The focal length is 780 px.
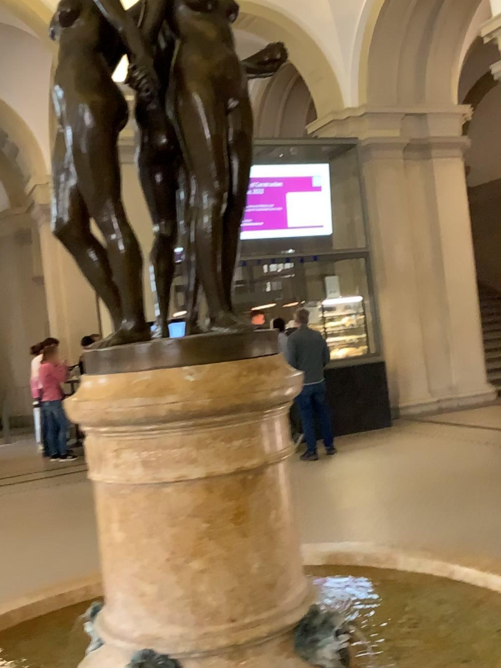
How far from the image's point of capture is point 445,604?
2.17 metres

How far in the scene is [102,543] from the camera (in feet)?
5.47

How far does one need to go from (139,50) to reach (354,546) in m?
1.75

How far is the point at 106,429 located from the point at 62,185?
0.54 meters

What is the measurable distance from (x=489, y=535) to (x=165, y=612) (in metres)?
1.48

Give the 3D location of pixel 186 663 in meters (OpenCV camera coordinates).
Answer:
(-0.13, 0.66, 1.57)

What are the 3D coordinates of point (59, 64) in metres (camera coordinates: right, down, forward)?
(-0.40, -0.56, 1.63)

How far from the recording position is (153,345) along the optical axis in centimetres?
165

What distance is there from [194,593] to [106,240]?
758 mm

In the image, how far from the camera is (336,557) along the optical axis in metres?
2.59

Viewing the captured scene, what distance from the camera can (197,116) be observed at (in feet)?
5.34

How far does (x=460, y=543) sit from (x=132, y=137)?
1.64 m

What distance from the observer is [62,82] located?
1636 mm

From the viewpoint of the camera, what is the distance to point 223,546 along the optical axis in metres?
1.59

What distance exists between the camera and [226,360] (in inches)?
63.2

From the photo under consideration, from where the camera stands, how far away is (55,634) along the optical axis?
2.47m

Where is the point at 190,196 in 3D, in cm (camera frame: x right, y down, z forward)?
(-13, -29, 164)

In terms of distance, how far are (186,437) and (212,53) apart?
0.81 m
